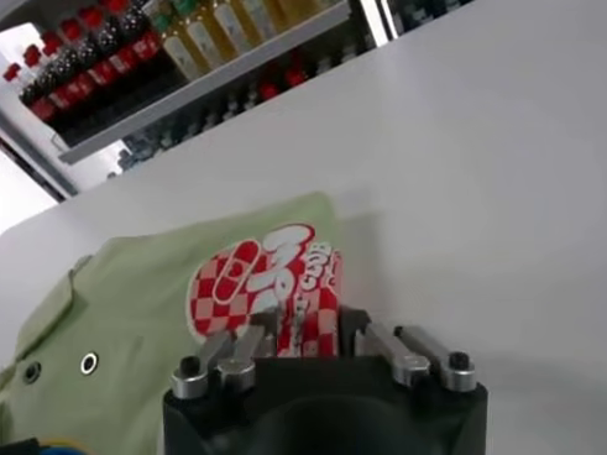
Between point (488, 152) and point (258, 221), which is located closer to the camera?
point (488, 152)

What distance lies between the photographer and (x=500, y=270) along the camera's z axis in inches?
8.24

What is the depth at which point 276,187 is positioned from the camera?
0.360 m

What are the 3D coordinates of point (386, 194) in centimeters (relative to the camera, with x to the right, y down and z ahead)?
(5.8, -2.3, 28.8)

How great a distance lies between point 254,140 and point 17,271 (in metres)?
0.350

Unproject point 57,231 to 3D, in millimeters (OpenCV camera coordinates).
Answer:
(-324, 6, 535)

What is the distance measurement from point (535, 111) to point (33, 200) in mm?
2423

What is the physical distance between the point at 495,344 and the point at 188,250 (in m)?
0.229

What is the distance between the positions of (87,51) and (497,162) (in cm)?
105.1

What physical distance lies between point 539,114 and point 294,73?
33.92 inches

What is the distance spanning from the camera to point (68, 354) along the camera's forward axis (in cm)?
31.4

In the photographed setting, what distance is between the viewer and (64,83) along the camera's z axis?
1043mm

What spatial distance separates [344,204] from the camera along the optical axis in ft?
0.994

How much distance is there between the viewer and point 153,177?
1.640 ft

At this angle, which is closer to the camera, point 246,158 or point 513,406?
point 513,406

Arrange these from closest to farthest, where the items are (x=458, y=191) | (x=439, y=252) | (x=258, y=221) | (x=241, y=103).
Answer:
(x=439, y=252), (x=458, y=191), (x=258, y=221), (x=241, y=103)

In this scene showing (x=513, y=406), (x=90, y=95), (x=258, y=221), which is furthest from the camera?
(x=90, y=95)

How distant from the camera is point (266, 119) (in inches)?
18.12

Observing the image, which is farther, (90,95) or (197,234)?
(90,95)

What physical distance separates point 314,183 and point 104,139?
3.237 feet

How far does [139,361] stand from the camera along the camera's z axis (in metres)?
0.274

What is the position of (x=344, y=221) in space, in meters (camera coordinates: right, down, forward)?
(0.029, -0.004, 0.290)

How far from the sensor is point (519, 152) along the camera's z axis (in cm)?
25.7
